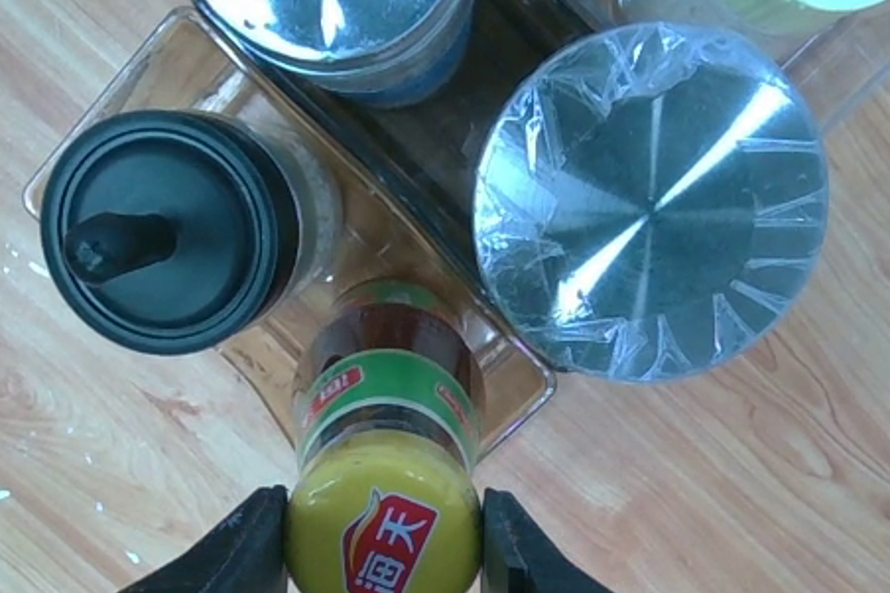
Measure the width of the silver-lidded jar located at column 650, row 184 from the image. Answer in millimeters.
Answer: 67
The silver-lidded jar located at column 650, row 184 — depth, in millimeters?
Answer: 160
